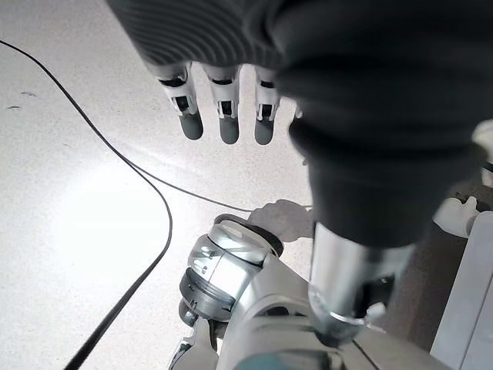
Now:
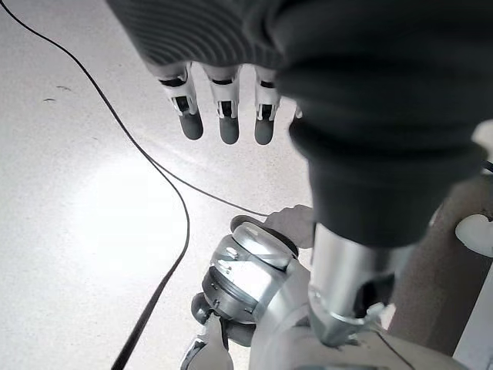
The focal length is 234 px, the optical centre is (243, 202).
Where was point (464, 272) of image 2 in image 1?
[441, 254]
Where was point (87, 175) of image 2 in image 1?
[60, 183]
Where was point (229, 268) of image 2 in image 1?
[205, 268]
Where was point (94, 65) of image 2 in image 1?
[59, 69]
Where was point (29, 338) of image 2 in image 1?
[12, 356]
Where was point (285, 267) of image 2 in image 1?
[261, 262]
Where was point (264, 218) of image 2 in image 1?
[247, 215]
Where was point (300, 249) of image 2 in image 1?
[284, 244]
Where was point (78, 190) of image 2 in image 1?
[51, 200]
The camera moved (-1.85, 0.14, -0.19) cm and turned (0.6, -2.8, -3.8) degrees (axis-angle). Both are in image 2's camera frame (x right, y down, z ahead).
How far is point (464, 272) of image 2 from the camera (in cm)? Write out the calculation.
In image 1: (441, 254)
Lens distortion: small
With the camera's turn undone = (441, 254) rotated by (-0.6, 2.8, 3.8) degrees = (458, 273)
Disparity in x = 458 - 464 = -6 px, too small to triangulate
Depth by eye ≈ 66.8 cm
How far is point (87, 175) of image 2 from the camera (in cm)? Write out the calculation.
In image 1: (60, 183)
Lens distortion: small
With the camera's turn undone = (60, 183) rotated by (-0.6, 2.8, 3.8) degrees = (79, 175)
Disparity in x = 79 - 87 = -8 px, too small to triangulate
Depth by eye ≈ 63.0 cm
